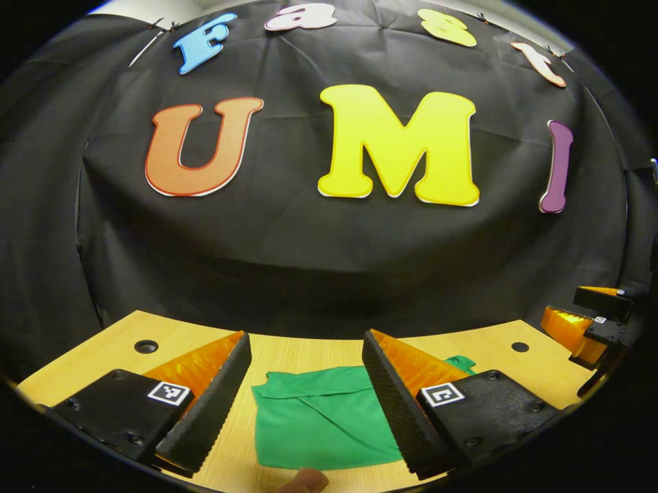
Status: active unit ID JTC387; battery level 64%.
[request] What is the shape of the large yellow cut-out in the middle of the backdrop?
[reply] It is shaped like the capital letter M.
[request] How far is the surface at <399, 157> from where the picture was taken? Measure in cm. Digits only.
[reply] 39.5
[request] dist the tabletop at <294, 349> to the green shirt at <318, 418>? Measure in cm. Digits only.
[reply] 20.0
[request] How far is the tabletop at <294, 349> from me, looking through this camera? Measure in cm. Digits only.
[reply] 40.8
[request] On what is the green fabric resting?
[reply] The green fabric is resting on the light wooden table.
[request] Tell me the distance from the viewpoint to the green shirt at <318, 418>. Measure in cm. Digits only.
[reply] 22.1
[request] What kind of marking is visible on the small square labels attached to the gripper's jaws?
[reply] A black and white square pattern
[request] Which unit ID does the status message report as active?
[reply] The status message reports the active unit ID as JTC387.
